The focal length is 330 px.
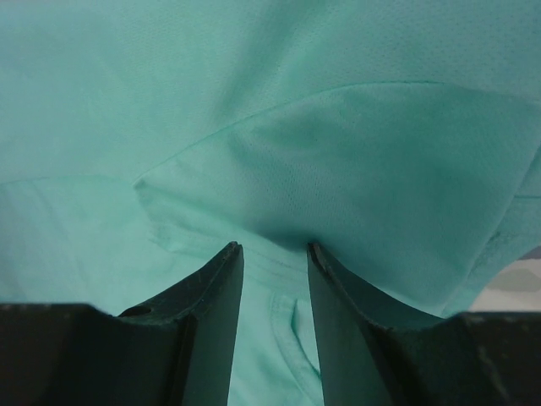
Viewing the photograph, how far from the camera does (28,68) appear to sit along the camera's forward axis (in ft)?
0.586

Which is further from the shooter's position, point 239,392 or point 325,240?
point 239,392

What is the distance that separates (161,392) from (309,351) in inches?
6.49

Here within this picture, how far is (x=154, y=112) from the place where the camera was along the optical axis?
0.160m

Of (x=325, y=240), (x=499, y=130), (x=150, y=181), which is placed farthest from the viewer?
(x=150, y=181)

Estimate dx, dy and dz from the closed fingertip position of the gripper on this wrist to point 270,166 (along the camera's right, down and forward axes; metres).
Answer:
(-0.001, -0.036, -0.007)

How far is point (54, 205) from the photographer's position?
242 millimetres

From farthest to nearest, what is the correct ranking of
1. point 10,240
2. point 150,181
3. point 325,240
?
point 10,240
point 150,181
point 325,240

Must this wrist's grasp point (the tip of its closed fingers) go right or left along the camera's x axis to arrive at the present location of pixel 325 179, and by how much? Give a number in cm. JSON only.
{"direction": "right", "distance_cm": 2.1}

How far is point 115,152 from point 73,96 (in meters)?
0.035

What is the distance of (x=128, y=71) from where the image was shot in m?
0.154

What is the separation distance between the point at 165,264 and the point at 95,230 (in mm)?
63

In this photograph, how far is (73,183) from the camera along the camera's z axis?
0.217 meters

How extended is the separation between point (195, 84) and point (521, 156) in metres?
0.125

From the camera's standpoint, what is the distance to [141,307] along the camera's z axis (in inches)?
2.95

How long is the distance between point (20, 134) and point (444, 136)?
0.801 ft

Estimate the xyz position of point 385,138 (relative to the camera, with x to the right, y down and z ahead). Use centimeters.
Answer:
(4.0, -2.5, 12.1)

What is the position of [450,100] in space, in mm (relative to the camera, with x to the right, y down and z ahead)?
(57, -35, 107)

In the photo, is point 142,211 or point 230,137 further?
point 142,211

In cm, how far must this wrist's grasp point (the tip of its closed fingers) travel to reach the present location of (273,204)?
2.0

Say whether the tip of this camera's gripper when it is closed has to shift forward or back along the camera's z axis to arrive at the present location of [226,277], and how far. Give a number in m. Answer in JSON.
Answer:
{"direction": "back", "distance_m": 0.049}

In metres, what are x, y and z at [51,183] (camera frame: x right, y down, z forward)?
(-0.157, -0.017, 0.229)

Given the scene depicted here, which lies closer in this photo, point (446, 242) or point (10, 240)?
point (446, 242)

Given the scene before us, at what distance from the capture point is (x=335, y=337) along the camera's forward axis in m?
0.080

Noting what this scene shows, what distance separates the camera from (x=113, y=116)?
172mm

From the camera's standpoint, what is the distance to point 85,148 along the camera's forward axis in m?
0.194

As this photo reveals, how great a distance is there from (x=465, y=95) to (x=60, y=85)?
192 millimetres
